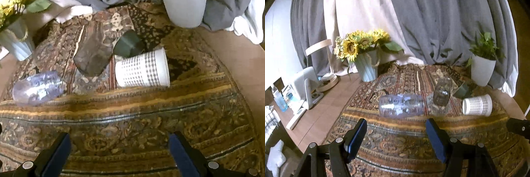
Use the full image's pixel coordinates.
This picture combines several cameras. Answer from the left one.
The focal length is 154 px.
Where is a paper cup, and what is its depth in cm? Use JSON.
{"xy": [142, 70], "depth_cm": 26.0}
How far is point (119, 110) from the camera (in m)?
0.286
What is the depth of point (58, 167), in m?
0.084
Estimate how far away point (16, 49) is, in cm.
48.9
